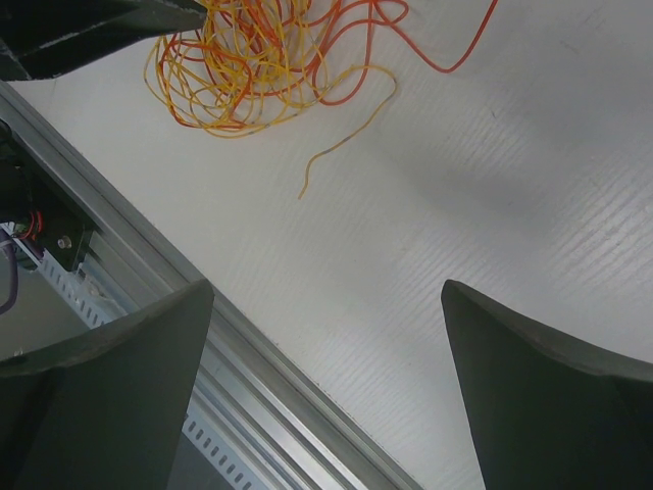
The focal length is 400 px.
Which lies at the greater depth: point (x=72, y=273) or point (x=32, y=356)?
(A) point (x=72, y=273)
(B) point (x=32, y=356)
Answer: (A) point (x=72, y=273)
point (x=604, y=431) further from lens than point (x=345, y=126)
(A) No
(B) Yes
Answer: (A) No
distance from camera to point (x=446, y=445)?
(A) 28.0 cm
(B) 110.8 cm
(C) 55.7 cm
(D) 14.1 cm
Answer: (A) 28.0 cm
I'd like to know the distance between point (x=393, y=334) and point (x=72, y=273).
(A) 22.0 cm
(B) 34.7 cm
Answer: (B) 34.7 cm
